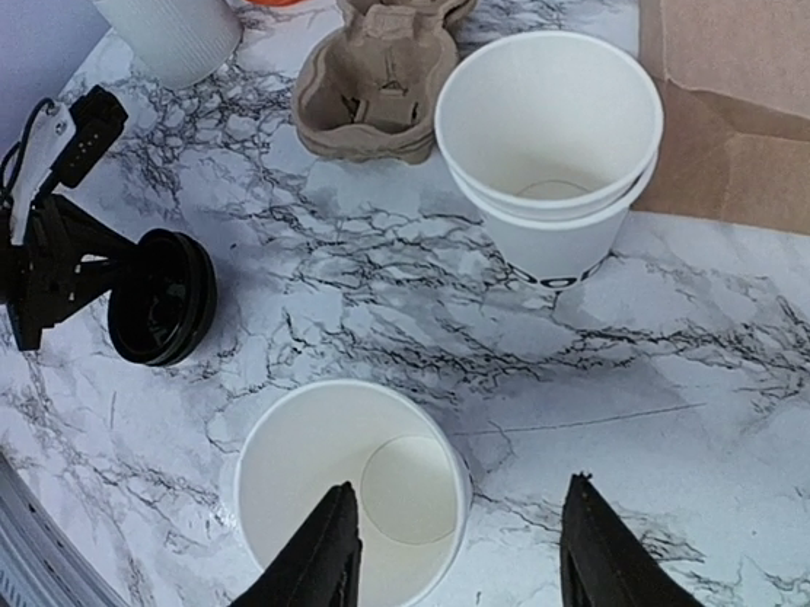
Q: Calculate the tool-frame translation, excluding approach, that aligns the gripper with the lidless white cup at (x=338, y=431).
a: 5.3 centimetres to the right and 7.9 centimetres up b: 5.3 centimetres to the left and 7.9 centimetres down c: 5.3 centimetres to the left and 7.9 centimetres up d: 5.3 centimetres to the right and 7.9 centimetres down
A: b
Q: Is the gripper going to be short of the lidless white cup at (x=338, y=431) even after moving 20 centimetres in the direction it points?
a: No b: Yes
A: a
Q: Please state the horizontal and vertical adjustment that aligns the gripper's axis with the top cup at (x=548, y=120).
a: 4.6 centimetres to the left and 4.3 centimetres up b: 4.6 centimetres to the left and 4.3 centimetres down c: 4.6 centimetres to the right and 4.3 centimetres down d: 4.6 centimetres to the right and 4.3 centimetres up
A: d
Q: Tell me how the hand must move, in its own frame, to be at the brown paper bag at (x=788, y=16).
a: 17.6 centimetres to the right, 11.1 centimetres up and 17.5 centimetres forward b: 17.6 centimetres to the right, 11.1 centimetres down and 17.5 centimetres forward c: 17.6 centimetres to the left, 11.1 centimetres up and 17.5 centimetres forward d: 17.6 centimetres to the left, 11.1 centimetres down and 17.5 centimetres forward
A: a
